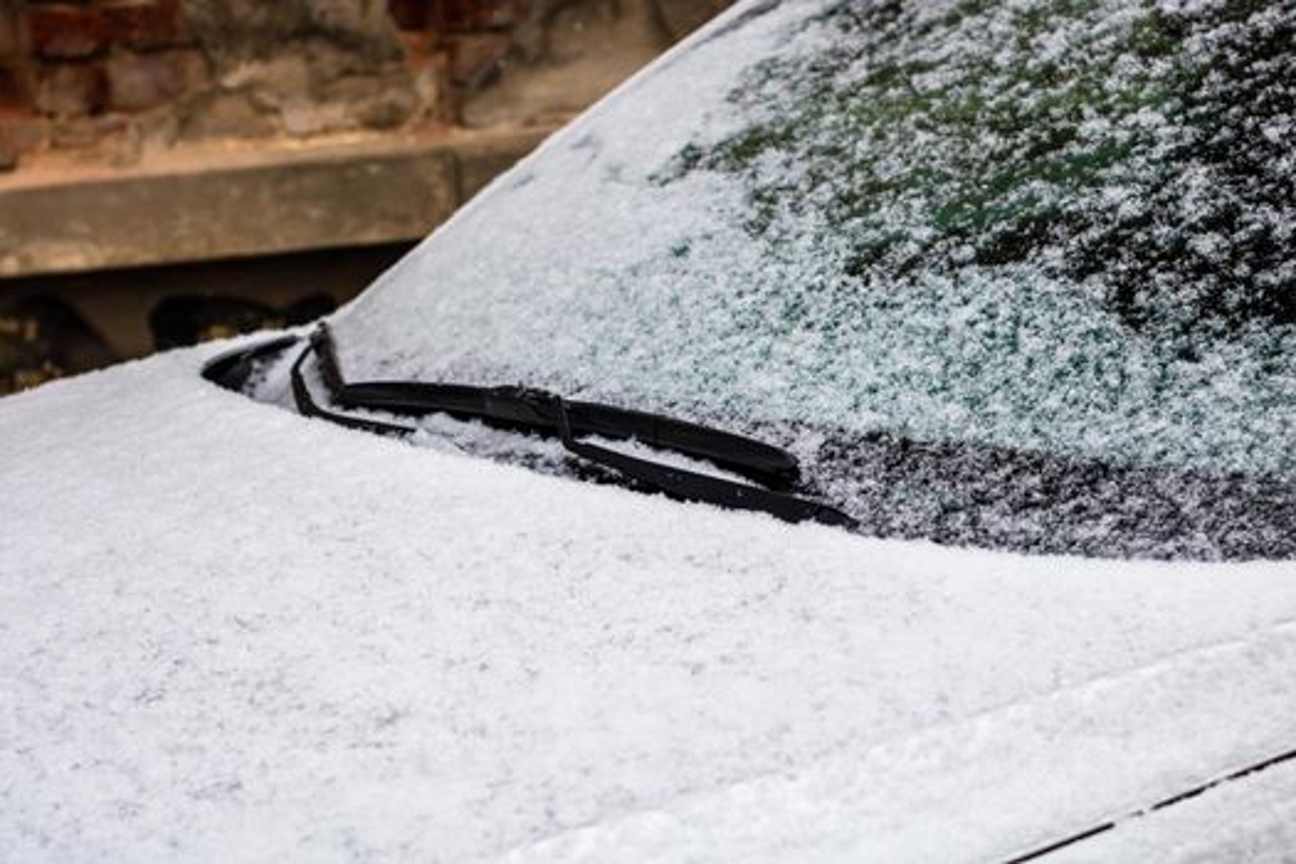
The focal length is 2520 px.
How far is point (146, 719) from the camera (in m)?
1.842
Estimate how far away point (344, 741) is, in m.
1.809
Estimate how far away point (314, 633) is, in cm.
190.8
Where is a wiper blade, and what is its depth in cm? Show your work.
Location: (566, 430)
Endpoints: (216, 361), (852, 519)
Span in the image = √((852 - 216)² + (519 - 361)²) = 655 px
True span ≈ 55.0 cm
Depth = focal length × true span / span in the image = 2520 × 55.0 / 655 = 211.6 cm
